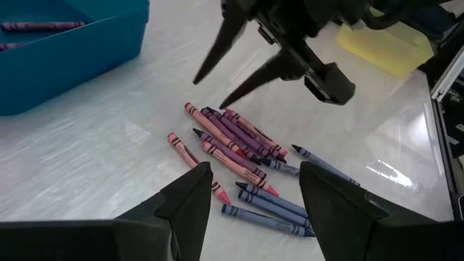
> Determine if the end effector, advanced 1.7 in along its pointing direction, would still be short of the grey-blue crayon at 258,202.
Yes
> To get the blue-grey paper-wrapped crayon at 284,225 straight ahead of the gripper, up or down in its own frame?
Down
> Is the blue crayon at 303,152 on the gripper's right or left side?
Right
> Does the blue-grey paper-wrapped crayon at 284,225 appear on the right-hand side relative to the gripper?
Yes
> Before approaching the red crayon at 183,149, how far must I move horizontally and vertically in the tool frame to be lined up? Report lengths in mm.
60 mm left and 38 mm down
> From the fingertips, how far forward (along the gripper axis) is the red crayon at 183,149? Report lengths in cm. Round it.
11 cm
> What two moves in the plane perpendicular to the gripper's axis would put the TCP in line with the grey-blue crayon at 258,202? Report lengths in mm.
12 mm right and 78 mm down
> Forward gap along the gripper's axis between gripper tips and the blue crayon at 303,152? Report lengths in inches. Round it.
6 in
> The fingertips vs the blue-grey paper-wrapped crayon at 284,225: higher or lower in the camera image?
Higher
